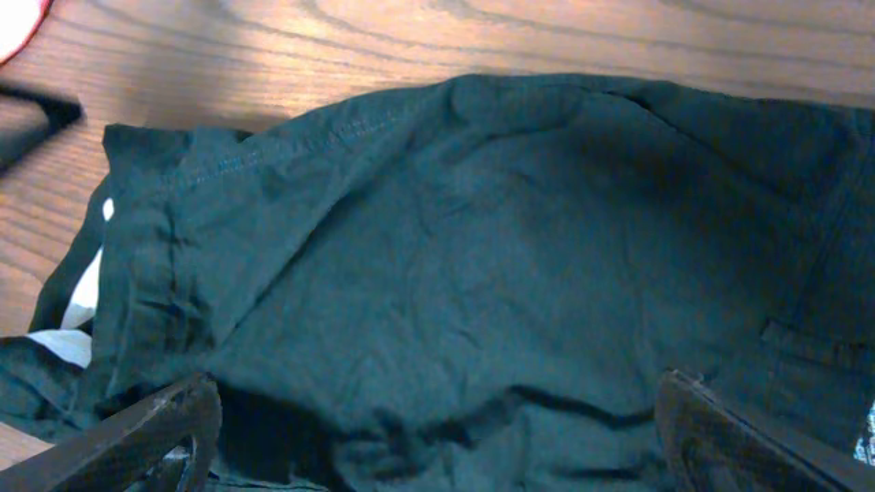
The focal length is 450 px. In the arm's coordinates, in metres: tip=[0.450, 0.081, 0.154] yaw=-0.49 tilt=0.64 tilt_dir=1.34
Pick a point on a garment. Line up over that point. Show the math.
Garment: at (435, 264)
Spot straight below the gripper: (488, 359)
Gap right in the image ≈ -0.030 m
Gap up in the image ≈ 0.054 m
Image right, in the arm's axes = (cos(yaw), sin(yaw)) = (cos(-0.49), sin(-0.49)) = (0.882, -0.471)
Image up, in the arm's axes = (-sin(yaw), cos(yaw)) = (0.471, 0.882)
Move = gap right × image right + gap up × image up = -0.030 × (0.882, -0.471) + 0.054 × (0.471, 0.882) = (-0.001, 0.062) m
New position = tip + move = (0.450, 0.081) + (-0.001, 0.062) = (0.449, 0.143) m
Distance to move = √((-0.001)² + 0.062²) = 0.062 m
Lined up before the move (within 0.02 m)? 0.062 ≥ 0.02, so no
